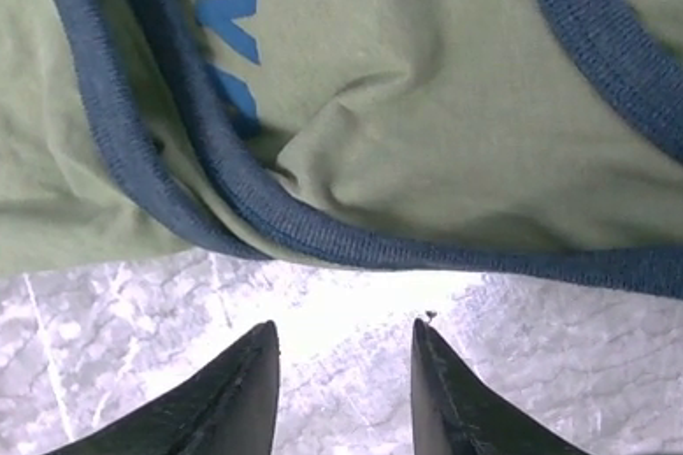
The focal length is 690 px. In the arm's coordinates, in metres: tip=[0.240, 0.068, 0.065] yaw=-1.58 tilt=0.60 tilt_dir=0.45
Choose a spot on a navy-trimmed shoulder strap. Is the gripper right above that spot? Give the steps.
Navy-trimmed shoulder strap: at (662, 102)
Going straight down, the gripper lands at: (407, 257)
Offset right in the picture ≈ 0.063 m
Offset up in the picture ≈ 0.048 m
Picture right, in the arm's axes = (cos(yaw), sin(yaw)) = (cos(-1.58), sin(-1.58)) = (-0.009, -1.000)
Picture up, in the arm's axes = (-sin(yaw), cos(yaw)) = (1.000, -0.009)
Move = offset right * picture right + offset up * picture up = 0.063 * (-0.009, -1.000) + 0.048 * (1.000, -0.009) = (0.047, -0.063) m
Target = tip + move = (0.240, 0.068) + (0.047, -0.063) = (0.287, 0.005) m
Distance to move = sqrt(0.047^2 + (-0.063)^2) = 0.079 m
Lined up (within 0.02 m)? 0.079 >= 0.02, so no
